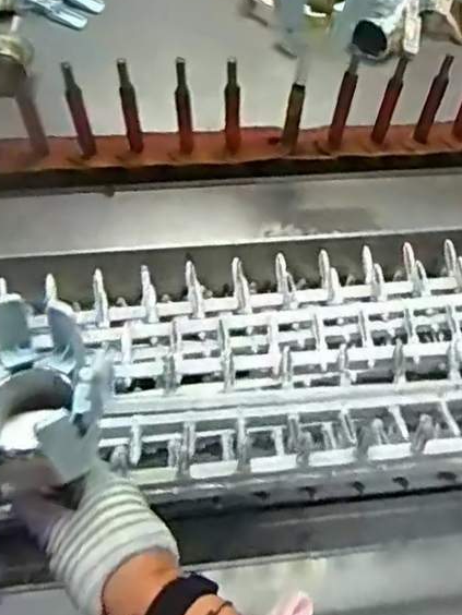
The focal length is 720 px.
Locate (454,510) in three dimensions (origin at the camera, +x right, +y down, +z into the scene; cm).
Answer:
(24.3, 21.8, 79.4)

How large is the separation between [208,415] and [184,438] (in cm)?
3.4

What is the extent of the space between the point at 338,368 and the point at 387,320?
0.078 meters

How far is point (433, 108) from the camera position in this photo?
2.496ft

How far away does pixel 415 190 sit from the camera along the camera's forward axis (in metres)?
0.847

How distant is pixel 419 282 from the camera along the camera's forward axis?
0.744 m

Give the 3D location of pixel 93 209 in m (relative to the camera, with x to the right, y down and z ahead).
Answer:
(-0.181, -0.130, 0.948)

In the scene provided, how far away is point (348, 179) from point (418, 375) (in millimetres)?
261

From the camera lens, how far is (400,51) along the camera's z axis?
0.911 m

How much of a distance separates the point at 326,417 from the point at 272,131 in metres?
0.320

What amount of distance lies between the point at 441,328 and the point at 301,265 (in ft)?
0.530

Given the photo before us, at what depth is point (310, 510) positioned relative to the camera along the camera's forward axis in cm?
78.8

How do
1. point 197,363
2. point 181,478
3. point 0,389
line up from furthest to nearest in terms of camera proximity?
1. point 197,363
2. point 181,478
3. point 0,389

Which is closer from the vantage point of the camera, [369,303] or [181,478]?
[181,478]

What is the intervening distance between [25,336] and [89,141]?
0.340 m

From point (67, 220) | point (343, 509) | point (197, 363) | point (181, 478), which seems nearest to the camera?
point (181, 478)

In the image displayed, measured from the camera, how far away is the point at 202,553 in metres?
0.788

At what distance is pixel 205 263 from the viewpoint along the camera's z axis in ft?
2.536

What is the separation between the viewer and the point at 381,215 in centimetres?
86.4

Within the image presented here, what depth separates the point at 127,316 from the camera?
2.370ft

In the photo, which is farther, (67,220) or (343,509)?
(67,220)

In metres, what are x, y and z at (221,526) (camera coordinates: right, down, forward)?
(-0.009, 0.226, 0.785)
